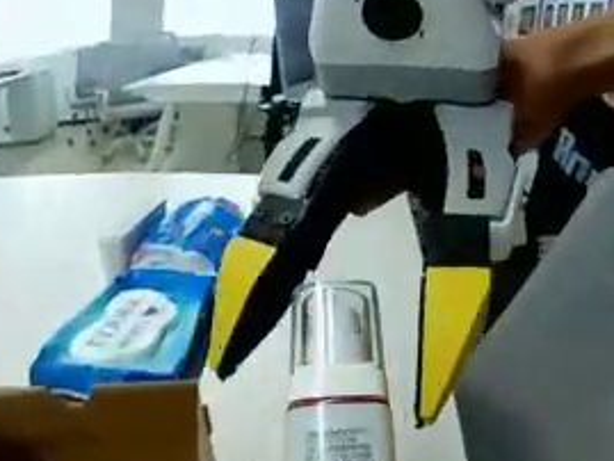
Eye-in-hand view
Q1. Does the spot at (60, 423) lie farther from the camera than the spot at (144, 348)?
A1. no

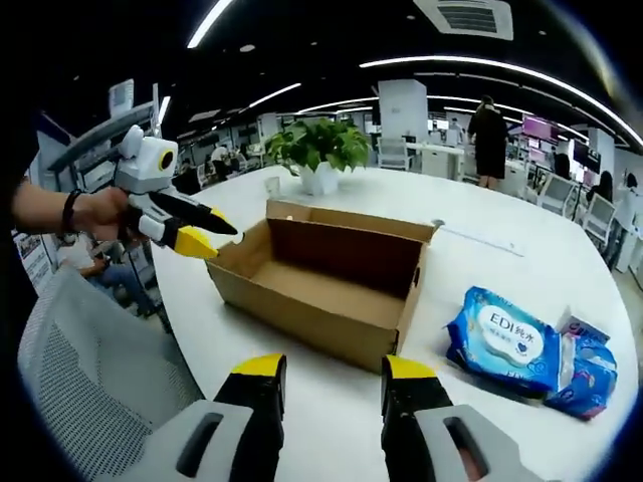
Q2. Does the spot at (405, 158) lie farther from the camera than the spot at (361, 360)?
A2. yes

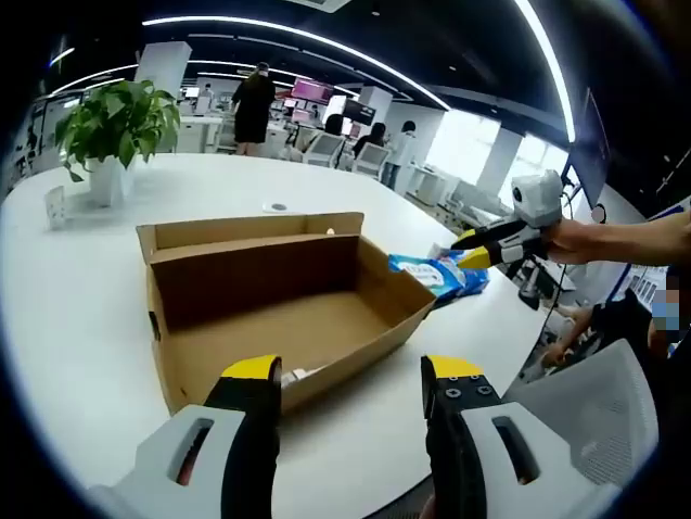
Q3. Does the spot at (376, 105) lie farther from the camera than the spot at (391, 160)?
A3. yes

